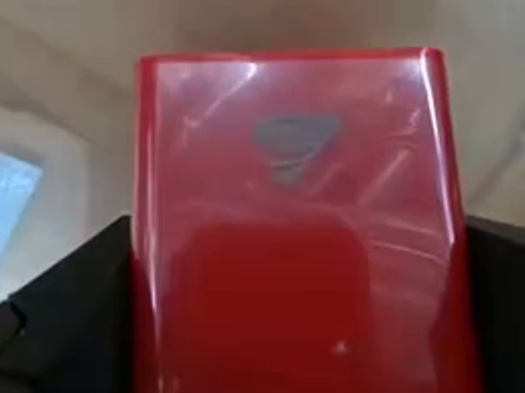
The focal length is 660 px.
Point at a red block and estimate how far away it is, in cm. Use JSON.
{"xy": [296, 259], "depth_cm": 8.6}
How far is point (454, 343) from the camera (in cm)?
8.4
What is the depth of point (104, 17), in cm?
11.3
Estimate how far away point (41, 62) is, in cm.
11.5
